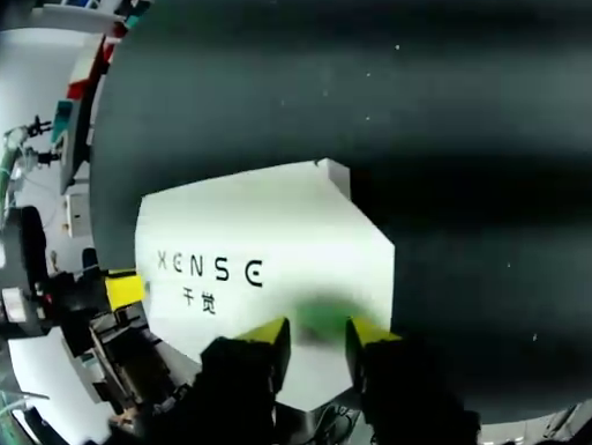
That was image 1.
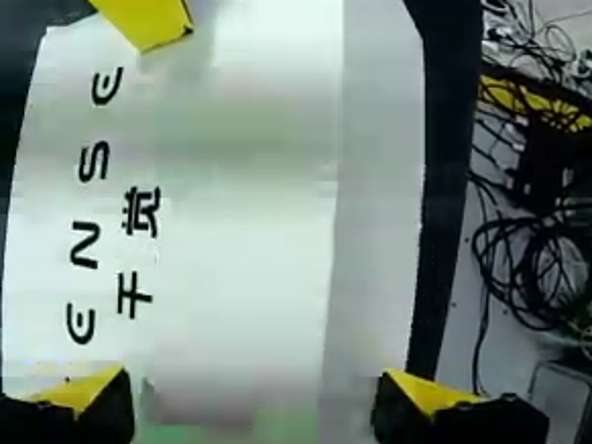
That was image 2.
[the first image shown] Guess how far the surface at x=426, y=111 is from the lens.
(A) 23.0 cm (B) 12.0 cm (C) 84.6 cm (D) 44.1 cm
(B) 12.0 cm

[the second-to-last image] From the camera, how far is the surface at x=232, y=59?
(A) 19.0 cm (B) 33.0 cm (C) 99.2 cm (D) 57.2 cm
(A) 19.0 cm

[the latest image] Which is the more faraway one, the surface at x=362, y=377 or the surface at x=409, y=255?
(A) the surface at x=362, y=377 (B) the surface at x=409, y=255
(B) the surface at x=409, y=255

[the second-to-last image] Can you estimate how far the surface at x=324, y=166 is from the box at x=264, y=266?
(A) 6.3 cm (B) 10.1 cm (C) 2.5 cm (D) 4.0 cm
(A) 6.3 cm

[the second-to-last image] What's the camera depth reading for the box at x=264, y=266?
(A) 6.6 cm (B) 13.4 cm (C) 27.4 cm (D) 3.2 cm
(B) 13.4 cm

